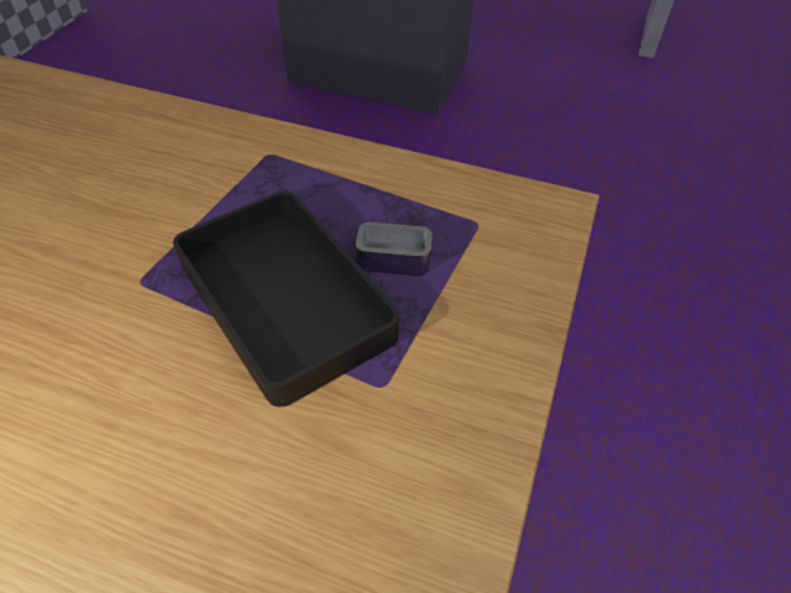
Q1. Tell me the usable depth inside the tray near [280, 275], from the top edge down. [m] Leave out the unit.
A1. 0.036

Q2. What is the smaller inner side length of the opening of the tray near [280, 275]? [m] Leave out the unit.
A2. 0.162

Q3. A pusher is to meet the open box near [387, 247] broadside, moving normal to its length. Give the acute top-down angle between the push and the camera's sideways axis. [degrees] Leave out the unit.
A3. 84

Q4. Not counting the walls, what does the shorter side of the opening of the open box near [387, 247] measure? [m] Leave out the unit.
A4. 0.039

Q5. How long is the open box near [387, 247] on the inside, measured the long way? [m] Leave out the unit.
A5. 0.082

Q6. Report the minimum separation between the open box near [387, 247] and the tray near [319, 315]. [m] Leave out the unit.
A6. 0.017

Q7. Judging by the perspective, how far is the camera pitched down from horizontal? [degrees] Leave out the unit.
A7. 50

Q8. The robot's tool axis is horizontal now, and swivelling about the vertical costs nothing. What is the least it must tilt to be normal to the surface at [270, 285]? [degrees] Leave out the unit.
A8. 90

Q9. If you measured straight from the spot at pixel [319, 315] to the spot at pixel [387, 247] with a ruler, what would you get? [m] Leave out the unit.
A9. 0.142

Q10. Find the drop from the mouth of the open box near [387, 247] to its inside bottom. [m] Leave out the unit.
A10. 0.031

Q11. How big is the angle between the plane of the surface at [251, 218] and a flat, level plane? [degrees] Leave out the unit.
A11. 90

